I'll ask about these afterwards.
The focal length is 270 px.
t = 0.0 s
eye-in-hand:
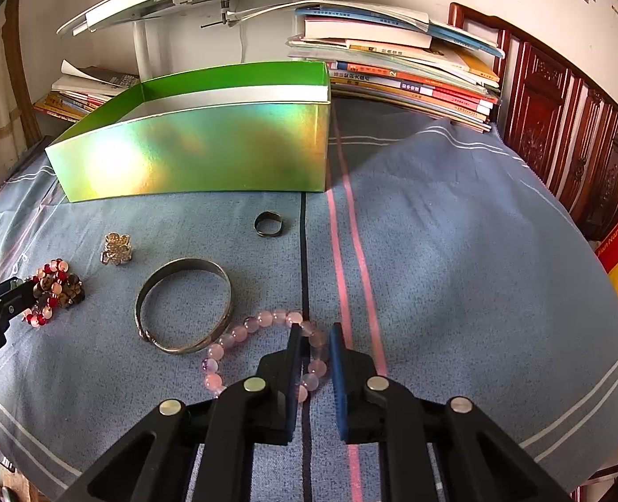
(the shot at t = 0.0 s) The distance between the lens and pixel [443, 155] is 25.4 cm.
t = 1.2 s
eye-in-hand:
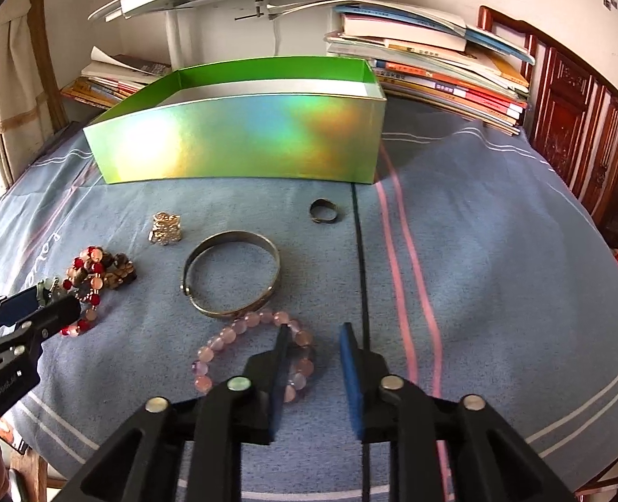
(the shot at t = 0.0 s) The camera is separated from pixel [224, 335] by 12.4 cm.
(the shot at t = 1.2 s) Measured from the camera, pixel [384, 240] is 16.8 cm away.
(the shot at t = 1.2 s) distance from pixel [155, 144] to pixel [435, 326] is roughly 24.3 cm
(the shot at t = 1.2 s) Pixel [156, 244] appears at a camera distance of 17.0 cm.
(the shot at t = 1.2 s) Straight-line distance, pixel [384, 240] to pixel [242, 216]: 9.7 cm.
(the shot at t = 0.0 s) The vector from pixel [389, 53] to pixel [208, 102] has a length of 24.9 cm.
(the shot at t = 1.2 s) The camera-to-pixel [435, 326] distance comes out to 12.8 cm.
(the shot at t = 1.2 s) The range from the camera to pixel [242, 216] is 18.6 cm.
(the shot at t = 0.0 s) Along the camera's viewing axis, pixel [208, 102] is 31.3 cm out.
